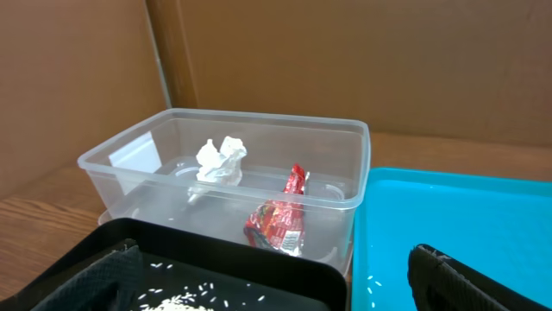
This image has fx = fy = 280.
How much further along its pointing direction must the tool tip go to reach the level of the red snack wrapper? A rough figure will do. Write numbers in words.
fifteen centimetres
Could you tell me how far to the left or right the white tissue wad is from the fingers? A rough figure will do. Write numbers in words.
seven centimetres left
